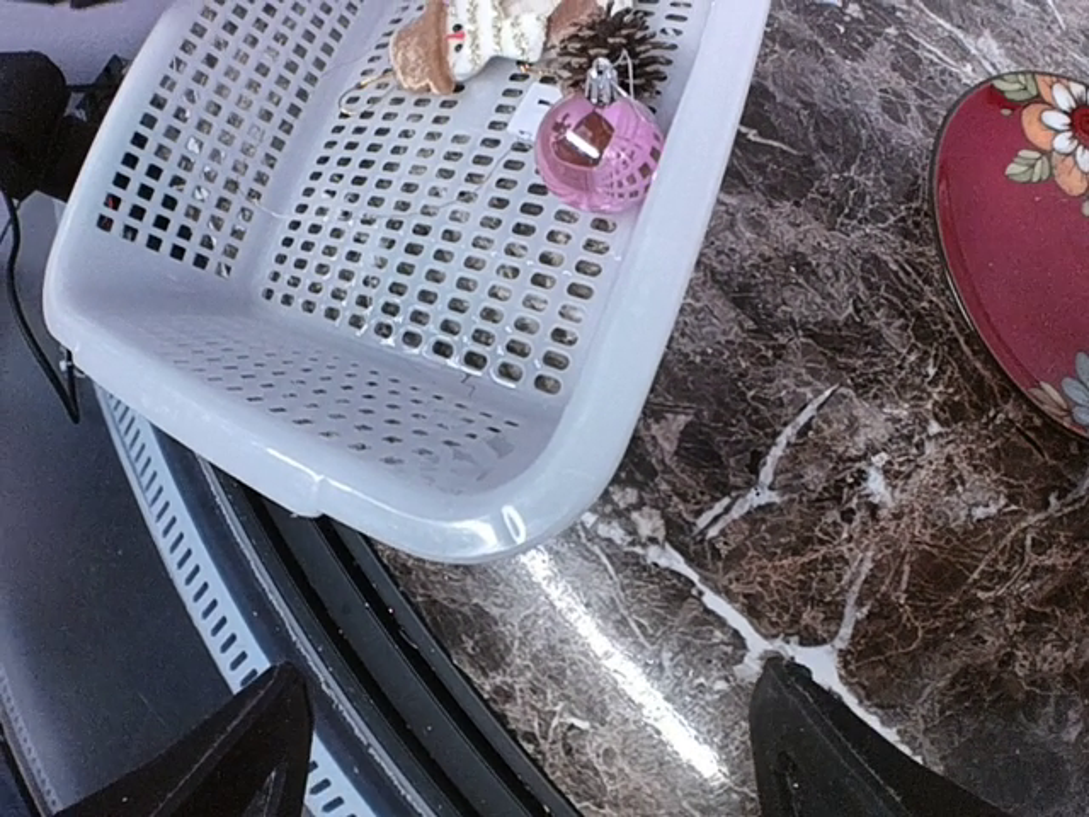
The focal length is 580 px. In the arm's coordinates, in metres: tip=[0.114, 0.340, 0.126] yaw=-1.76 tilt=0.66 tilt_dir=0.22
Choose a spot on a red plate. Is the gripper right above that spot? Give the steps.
Red plate: at (1021, 239)
Where the gripper would land: (627, 598)
Error right in the image ≈ 0.166 m
Error up in the image ≈ 0.126 m
Image right, in the arm's axes = (cos(yaw), sin(yaw)) = (cos(-1.76), sin(-1.76)) = (-0.188, -0.982)
Image up, in the arm's axes = (-sin(yaw), cos(yaw)) = (0.982, -0.188)
Move = error right × image right + error up × image up = 0.166 × (-0.188, -0.982) + 0.126 × (0.982, -0.188) = (0.093, -0.187) m
New position = tip + move = (0.114, 0.340) + (0.093, -0.187) = (0.207, 0.153) m
Distance to move = √(0.093² + (-0.187)²) = 0.209 m
Lined up (within 0.02 m)? 0.209 ≥ 0.02, so no
